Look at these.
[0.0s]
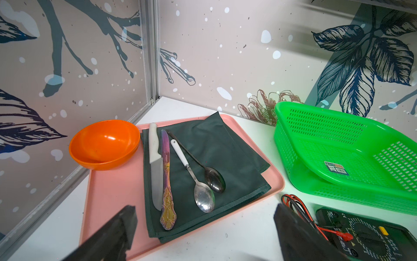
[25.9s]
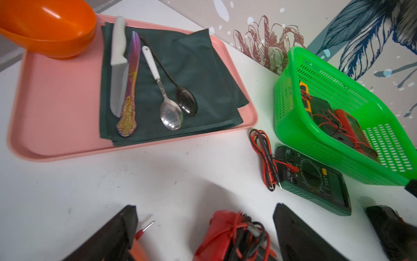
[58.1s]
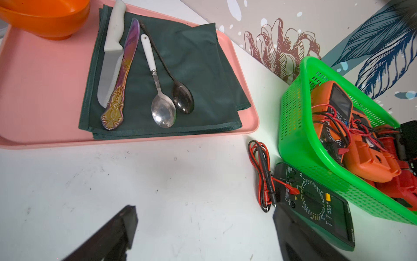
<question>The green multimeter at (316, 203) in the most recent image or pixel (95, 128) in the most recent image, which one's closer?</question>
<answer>pixel (95, 128) in the most recent image</answer>
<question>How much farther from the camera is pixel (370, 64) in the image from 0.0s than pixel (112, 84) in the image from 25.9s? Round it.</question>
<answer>8 in</answer>
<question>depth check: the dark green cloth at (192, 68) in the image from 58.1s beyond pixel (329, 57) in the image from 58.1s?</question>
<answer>no</answer>
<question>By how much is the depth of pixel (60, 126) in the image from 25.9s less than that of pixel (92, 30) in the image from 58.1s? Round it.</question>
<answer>2 in</answer>
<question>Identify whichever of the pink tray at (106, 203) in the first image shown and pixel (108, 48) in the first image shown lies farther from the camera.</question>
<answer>pixel (108, 48) in the first image shown</answer>
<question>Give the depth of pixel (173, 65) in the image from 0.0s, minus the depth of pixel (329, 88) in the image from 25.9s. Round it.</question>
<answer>4 in</answer>
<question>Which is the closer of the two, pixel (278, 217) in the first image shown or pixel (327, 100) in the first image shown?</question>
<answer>pixel (278, 217) in the first image shown</answer>
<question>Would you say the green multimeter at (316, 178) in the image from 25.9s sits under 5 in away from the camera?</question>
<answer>no</answer>
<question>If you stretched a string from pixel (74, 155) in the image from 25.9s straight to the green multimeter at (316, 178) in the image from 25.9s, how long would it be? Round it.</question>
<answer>16 in</answer>
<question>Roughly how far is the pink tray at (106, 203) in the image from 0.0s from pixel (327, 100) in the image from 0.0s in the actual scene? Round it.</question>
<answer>26 in</answer>
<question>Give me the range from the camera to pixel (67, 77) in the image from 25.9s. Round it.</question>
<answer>9 in</answer>
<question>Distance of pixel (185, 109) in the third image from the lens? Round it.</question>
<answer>10 in</answer>
